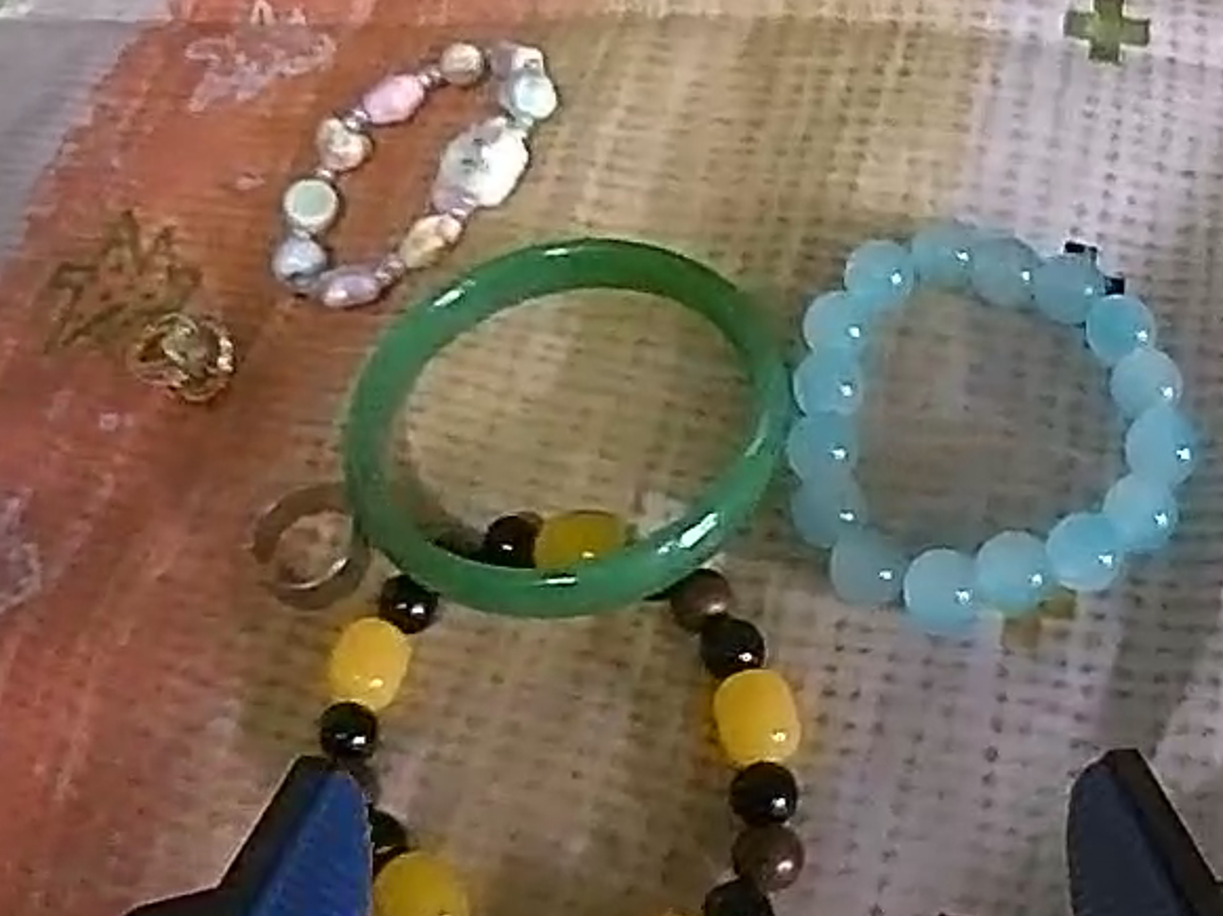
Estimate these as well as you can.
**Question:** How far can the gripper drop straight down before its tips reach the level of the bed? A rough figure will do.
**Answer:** Roughly 5 centimeters.

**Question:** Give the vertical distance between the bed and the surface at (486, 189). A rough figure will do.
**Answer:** Roughly 0 centimeters.

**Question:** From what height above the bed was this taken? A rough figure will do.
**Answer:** Roughly 18 centimeters.

